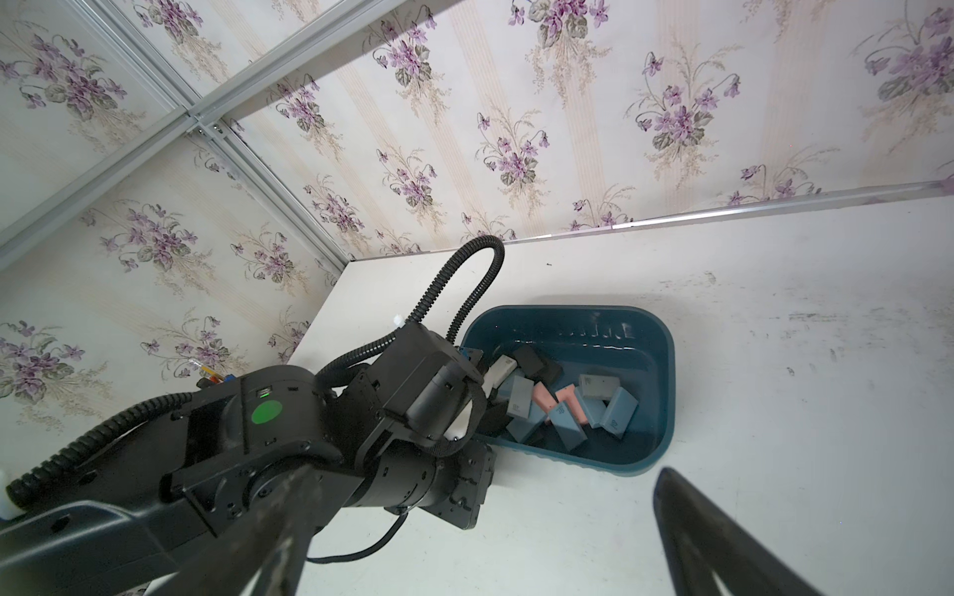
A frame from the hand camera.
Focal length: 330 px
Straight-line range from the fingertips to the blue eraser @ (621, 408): 0.308 meters.
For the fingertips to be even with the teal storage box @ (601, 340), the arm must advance 0.286 meters.
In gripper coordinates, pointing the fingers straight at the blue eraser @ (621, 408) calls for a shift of 0.148 meters to the right and 0.171 meters down.
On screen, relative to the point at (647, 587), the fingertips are higher.
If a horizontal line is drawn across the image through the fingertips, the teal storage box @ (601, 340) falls above it.
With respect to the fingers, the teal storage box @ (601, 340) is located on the right.
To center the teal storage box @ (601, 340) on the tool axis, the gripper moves 0.147 meters to the right and 0.142 meters down.
